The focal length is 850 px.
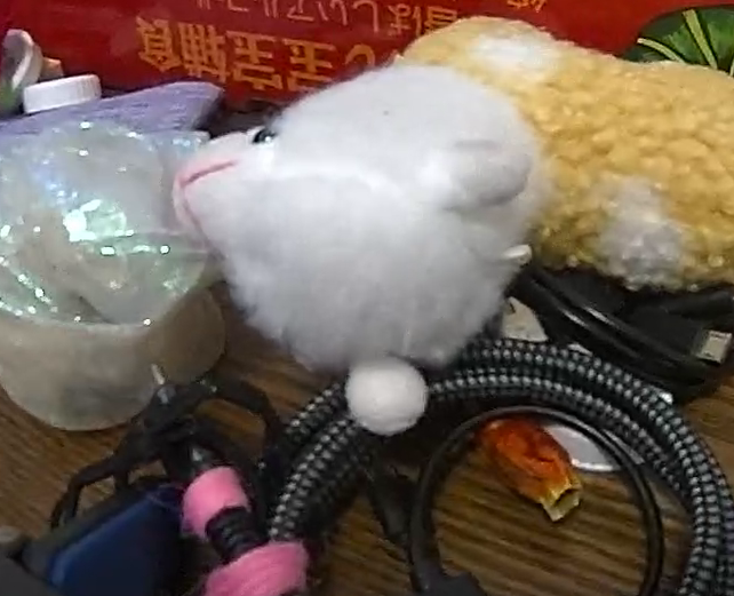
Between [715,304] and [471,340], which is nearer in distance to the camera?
[471,340]

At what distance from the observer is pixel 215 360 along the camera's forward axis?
0.179m

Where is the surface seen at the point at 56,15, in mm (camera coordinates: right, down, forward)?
(-123, -108, 304)

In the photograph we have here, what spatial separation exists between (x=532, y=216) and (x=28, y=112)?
0.210 metres

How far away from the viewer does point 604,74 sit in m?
0.170

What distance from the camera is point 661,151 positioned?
16.0 centimetres

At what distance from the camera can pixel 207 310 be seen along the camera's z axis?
16.5cm

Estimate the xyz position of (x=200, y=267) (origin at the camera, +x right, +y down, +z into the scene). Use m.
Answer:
(-0.031, -0.006, 0.156)

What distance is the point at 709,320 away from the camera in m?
0.170

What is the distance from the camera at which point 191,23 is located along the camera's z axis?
0.274 meters

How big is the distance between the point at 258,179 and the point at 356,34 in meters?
0.121

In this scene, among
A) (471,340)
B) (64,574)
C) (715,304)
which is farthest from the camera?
(715,304)

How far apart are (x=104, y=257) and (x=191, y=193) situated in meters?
0.021

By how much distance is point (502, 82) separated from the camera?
0.553 feet

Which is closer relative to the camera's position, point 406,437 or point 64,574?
point 64,574

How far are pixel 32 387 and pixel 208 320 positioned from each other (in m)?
0.041

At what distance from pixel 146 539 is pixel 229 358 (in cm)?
8.0

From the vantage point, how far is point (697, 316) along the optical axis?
17.1 cm

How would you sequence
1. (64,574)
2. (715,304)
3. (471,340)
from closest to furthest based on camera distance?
(64,574)
(471,340)
(715,304)

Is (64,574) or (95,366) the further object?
(95,366)

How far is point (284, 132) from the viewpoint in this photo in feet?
0.483

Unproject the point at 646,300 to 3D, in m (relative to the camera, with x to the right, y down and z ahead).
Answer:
(0.059, 0.001, 0.173)
